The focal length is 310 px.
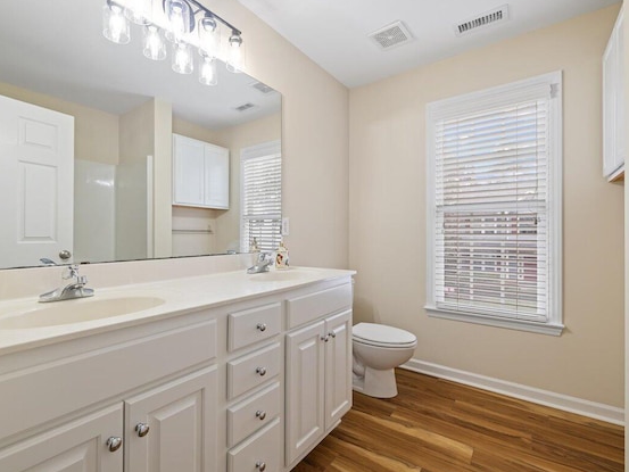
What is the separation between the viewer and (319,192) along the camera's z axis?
8.23ft

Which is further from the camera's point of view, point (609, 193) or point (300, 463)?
point (609, 193)

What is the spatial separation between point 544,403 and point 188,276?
7.88 ft

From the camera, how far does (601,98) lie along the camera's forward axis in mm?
1897

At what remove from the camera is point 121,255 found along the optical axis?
132 centimetres

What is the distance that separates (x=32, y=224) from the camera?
1086 mm

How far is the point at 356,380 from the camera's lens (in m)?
2.27

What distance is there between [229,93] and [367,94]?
4.86ft

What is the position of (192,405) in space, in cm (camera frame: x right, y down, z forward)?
(-38, 53, 96)

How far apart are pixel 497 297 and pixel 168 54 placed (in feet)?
8.33

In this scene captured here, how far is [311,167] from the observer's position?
2.42m

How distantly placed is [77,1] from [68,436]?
1.52 m

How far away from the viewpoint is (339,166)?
2.78 meters

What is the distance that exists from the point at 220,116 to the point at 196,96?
175 millimetres

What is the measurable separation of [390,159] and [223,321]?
6.95 ft

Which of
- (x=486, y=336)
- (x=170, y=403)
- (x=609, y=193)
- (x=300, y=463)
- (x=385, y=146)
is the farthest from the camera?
(x=385, y=146)

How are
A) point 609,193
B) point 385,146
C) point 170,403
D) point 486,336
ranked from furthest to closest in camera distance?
point 385,146, point 486,336, point 609,193, point 170,403

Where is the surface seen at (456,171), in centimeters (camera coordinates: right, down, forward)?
(109, -50, 239)

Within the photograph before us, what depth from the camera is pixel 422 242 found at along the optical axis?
8.27ft

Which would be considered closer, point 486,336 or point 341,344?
point 341,344

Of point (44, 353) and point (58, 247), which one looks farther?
point (58, 247)

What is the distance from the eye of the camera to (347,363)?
1776 mm

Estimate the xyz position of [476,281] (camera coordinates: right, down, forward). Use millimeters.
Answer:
(1196, 337, 2317)
